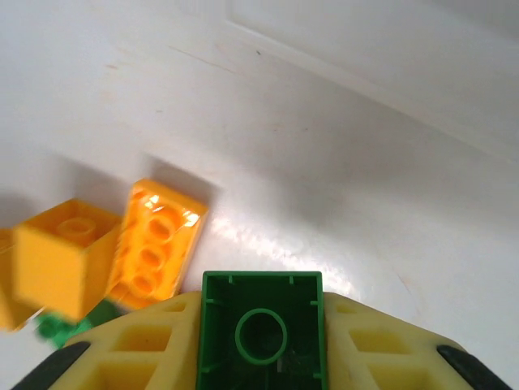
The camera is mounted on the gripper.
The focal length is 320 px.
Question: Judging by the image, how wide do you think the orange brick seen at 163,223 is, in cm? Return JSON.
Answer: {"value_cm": 3.1}

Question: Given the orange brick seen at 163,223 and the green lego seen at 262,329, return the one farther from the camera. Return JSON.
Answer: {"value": "orange brick"}

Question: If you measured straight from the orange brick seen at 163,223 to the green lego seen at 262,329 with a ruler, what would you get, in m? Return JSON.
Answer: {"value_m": 0.064}

